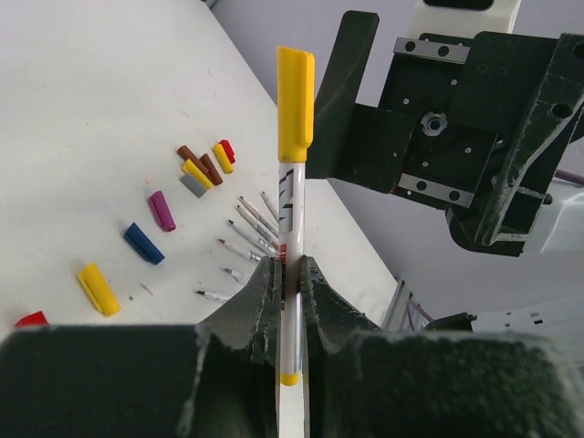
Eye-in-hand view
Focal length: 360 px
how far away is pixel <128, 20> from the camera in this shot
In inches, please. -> It's roughly 19.2 in from the lens.
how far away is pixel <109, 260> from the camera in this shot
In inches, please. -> It's roughly 11.3 in from the lens.
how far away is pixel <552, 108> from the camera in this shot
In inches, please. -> It's roughly 6.4 in from the lens.
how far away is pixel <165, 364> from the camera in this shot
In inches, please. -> It's roughly 1.3 in from the lens.
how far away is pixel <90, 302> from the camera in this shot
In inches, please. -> It's roughly 10.2 in from the lens.
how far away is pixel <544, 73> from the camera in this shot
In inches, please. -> It's roughly 7.2 in from the lens.
